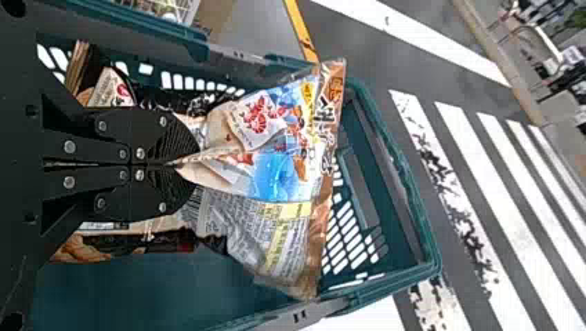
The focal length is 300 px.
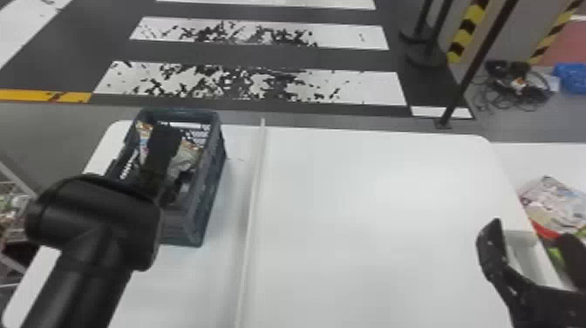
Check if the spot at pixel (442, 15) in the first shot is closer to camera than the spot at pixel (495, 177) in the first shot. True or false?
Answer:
False
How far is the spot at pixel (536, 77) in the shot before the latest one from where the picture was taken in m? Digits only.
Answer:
5.96
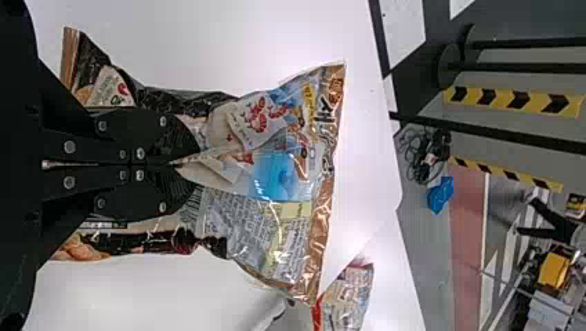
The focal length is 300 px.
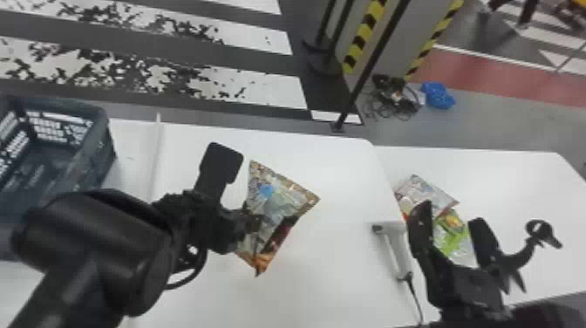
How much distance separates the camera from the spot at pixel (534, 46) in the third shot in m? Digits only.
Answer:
2.04
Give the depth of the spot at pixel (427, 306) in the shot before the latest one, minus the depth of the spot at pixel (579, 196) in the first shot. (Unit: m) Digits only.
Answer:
-0.78
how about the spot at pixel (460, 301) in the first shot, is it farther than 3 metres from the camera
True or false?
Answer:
False
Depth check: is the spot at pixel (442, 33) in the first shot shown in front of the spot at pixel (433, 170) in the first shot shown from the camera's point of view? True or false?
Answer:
False
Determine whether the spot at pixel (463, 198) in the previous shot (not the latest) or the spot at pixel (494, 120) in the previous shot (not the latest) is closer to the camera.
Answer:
spot at pixel (494, 120) in the previous shot (not the latest)
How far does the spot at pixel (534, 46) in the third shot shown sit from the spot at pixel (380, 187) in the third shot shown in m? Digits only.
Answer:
2.20
